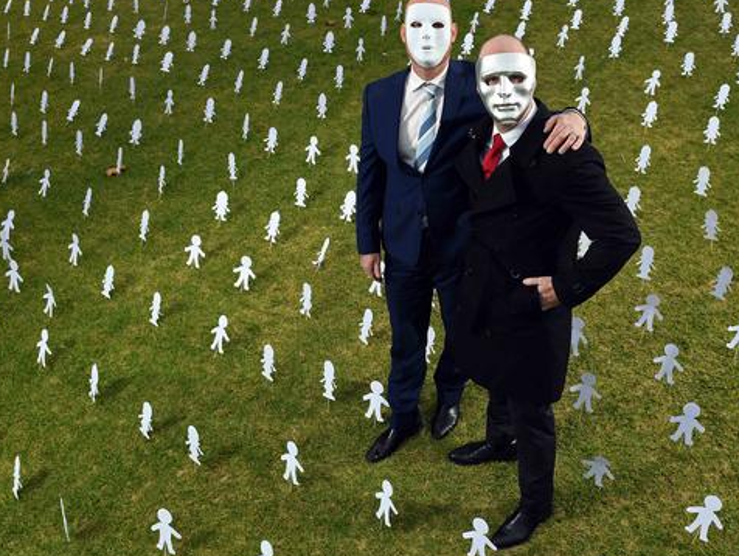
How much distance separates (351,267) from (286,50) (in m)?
4.81

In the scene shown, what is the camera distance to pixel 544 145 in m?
3.08

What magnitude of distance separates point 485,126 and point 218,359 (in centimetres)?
283

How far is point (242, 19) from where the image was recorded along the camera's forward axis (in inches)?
439

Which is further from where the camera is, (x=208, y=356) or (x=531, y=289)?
(x=208, y=356)

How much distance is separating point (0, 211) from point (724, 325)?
6.22 metres

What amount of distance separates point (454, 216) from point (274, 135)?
163 inches

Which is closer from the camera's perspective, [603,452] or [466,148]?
[466,148]

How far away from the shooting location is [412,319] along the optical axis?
13.8 feet

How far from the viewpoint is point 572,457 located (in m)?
4.46

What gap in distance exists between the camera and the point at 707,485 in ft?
14.0

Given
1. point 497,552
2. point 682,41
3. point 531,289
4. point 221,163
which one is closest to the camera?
point 531,289

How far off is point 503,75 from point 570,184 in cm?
50

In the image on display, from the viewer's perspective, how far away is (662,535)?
403 centimetres

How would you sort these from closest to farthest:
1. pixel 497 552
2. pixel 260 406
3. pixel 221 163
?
pixel 497 552, pixel 260 406, pixel 221 163

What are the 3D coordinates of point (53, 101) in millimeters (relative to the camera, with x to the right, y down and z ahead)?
(-3710, -2070, 9400)

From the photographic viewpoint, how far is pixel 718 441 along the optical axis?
4.51 meters

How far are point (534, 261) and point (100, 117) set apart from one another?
6.92 metres

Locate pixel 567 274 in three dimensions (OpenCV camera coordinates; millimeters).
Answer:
(802, -16, 3187)

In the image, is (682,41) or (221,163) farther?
(682,41)

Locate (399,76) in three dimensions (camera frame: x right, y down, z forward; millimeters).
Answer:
(147, -968, 3812)

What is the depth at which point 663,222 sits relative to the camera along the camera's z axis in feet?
20.7

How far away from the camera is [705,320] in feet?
17.6
